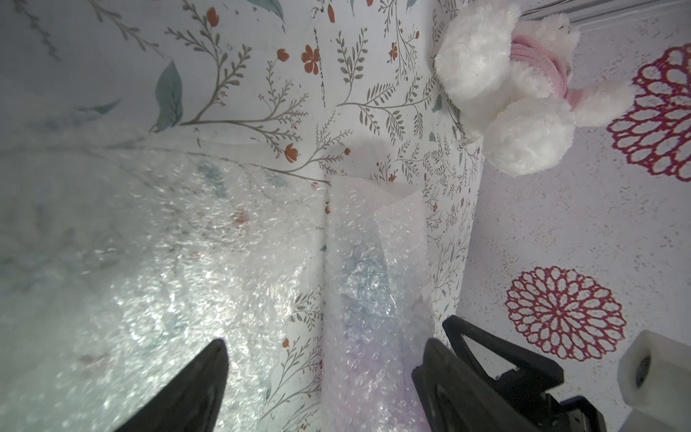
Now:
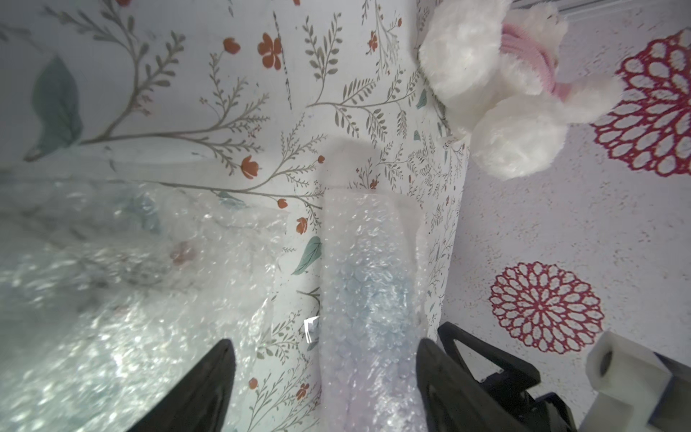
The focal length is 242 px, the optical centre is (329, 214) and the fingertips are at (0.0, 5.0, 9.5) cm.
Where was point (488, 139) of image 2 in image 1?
[499, 138]
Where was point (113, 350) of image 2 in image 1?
[190, 285]
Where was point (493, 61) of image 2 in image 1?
[503, 67]
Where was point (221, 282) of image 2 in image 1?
[268, 242]
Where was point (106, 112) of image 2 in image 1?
[197, 102]
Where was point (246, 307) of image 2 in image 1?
[288, 264]
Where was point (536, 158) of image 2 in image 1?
[544, 155]
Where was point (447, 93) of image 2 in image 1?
[460, 97]
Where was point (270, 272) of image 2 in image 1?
[304, 243]
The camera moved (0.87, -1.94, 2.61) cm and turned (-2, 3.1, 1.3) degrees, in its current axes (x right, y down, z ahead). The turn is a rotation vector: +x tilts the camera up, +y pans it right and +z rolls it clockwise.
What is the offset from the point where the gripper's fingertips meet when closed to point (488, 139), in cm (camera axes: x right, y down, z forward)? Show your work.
In image 1: (499, 138)
Lens distortion: small
Without the rotation = (499, 138) rotated by (2, -3.1, -1.3) degrees = (480, 128)
Disparity in y = 128 - 139 = -11 px
Pixels from centre = 128 - 214 = -86 px
Depth = (focal length × move down - pixels from centre × move ahead) / disparity = (242 × (-1.94) - (-86) × 2.61) / (-11) = (-469.48 - (-224.46)) / (-11) = -245.02 / (-11) = 22.3 cm
Right of the camera ≈ 14.8 cm
Down from the camera ≈ -6.4 cm
From the fingertips = (right, down, depth) - fingertips = (14.8, -6.4, 22.3) - (0.0, 5.0, 9.5) = (14.8, -11.4, 12.8) cm
Is that point where the fingertips would close? no
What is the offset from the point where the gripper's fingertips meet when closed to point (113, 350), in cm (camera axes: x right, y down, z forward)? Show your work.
In image 1: (190, 285)
Lens distortion: small
Without the rotation = (190, 285) rotated by (2, -3.1, -1.3) degrees = (175, 281)
Disparity in y = 281 - 350 = -69 px
Pixels from centre = 281 - 214 = 67 px
Depth = (focal length × move down - pixels from centre × move ahead) / disparity = (242 × (-1.94) - 67 × 2.61) / (-69) = (-469.48 - 174.87) / (-69) = -644.35 / (-69) = 9.3 cm
Right of the camera ≈ -8.3 cm
Down from the camera ≈ 5.0 cm
From the fingertips = (right, down, depth) - fingertips = (-8.3, 5.0, 9.3) - (0.0, 5.0, 9.5) = (-8.3, 0.0, -0.2) cm
Is that point where the fingertips would close? no
